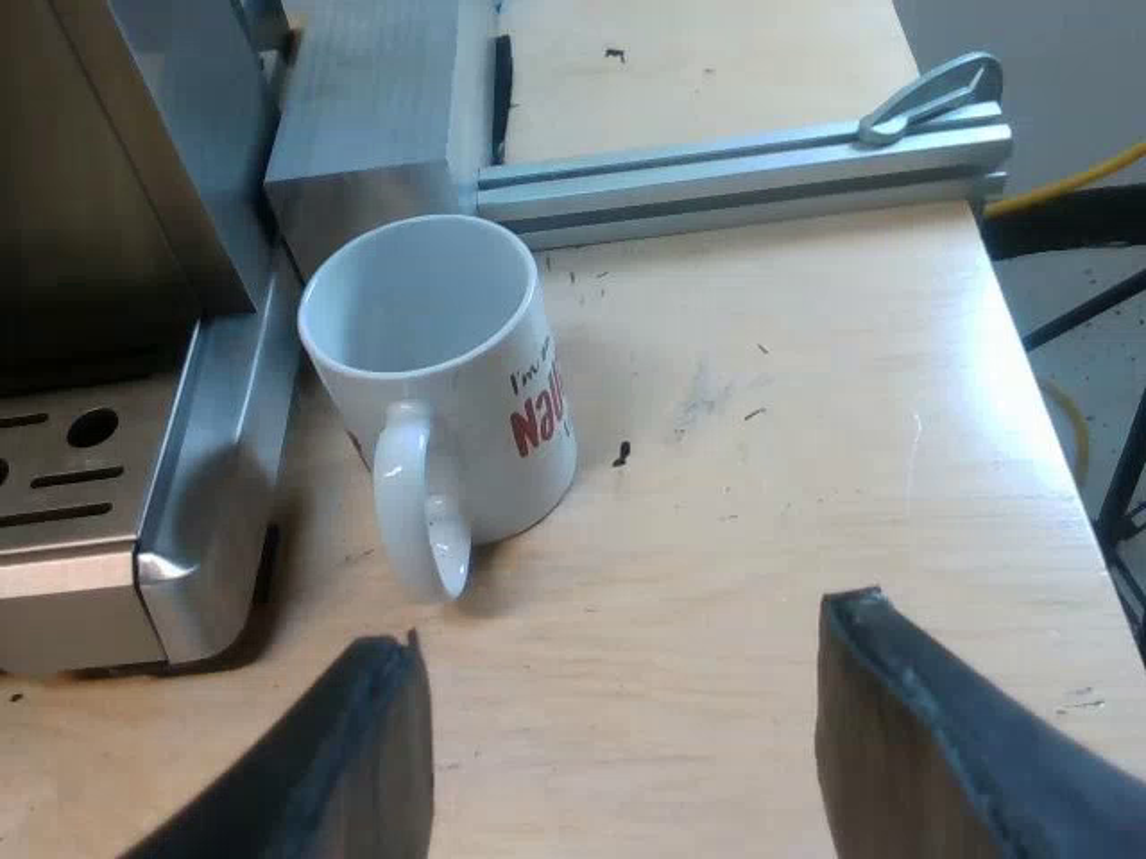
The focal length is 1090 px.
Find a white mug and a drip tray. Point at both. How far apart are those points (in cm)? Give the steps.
White mug: at (423, 326), depth ~ 42.0 cm
Drip tray: at (136, 484), depth ~ 37.7 cm
Offset in the image plane ~ 10.8 cm
Depth offset = 42.0 - 37.7 = 4.3 cm
Straight-line distance = sqrt(offset in the image plane**2 + depth offset**2) = sqrt(10.8**2 + 4.3**2) = 11.6 cm
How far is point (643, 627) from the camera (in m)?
0.381
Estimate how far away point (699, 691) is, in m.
0.362
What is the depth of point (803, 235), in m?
0.503
